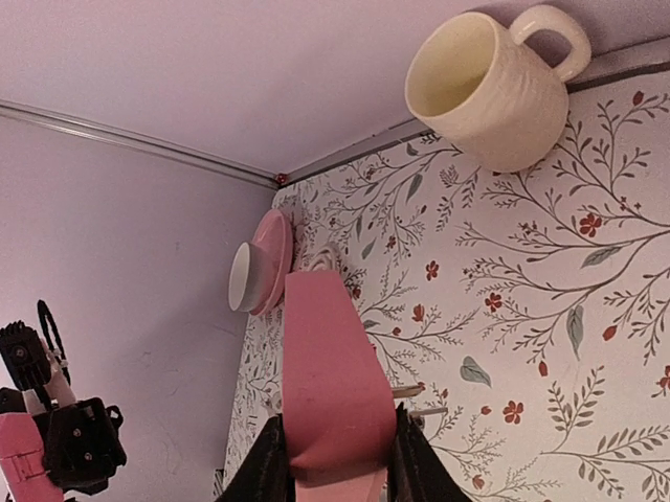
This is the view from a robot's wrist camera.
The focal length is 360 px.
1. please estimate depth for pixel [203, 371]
approx. 29.3 inches
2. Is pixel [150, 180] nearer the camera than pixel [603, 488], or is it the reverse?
pixel [603, 488]
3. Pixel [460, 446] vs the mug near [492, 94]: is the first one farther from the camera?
yes
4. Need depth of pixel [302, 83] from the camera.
approx. 14.7 inches
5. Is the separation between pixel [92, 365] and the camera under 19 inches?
no
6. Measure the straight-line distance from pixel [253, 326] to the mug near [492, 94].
approx. 24.3 inches
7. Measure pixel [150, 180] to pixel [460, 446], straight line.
approx. 28.6 inches
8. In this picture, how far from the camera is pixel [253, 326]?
approx. 27.1 inches
